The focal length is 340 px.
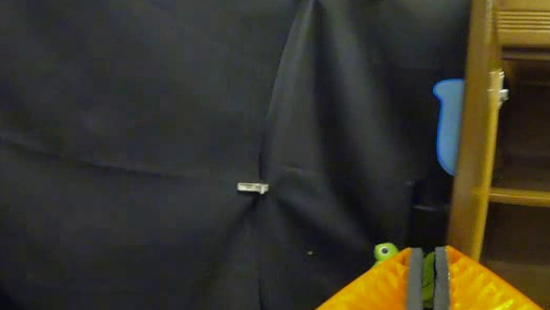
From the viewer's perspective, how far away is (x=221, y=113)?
2.897 ft

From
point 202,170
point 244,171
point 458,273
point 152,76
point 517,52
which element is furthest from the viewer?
point 244,171

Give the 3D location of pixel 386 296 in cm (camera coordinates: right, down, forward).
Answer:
(2.9, 5.3, 9.5)

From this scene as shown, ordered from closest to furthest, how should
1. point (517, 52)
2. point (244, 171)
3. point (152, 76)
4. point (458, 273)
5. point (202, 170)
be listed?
point (458, 273), point (517, 52), point (152, 76), point (202, 170), point (244, 171)

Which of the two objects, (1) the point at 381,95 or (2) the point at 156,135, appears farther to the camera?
(1) the point at 381,95

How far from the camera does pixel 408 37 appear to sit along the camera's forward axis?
0.852 m

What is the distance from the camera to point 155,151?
756 mm

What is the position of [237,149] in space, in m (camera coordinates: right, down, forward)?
(-0.104, -0.015, 0.933)

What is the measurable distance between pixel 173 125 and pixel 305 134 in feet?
1.308

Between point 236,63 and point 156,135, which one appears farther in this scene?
point 236,63

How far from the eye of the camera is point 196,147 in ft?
2.745

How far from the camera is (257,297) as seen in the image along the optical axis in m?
0.980

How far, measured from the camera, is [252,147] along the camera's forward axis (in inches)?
38.10

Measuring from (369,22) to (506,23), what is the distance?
0.644 metres

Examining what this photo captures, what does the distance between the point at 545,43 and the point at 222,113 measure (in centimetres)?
75.9

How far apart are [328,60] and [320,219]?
21.27 inches

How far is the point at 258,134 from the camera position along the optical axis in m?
0.983

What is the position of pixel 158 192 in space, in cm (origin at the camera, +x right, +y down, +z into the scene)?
(-28.6, 10.7, 76.7)

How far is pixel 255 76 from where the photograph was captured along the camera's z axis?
3.124 ft

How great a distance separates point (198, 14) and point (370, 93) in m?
0.543

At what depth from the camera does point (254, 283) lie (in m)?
0.976

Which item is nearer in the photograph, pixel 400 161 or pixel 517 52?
pixel 517 52

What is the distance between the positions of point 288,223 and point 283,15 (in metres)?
0.725
